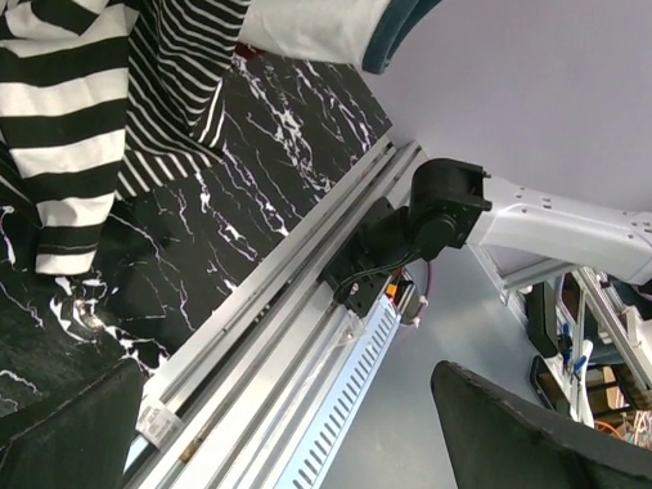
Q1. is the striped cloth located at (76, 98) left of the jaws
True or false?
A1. true

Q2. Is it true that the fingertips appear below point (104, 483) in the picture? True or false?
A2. False.

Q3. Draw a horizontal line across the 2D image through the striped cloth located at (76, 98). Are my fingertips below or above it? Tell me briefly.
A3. The fingertips appear below the striped cloth located at (76, 98) in the 2D image.

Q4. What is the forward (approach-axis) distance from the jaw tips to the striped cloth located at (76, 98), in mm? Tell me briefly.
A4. Roughly 197 millimetres ahead of the tips.

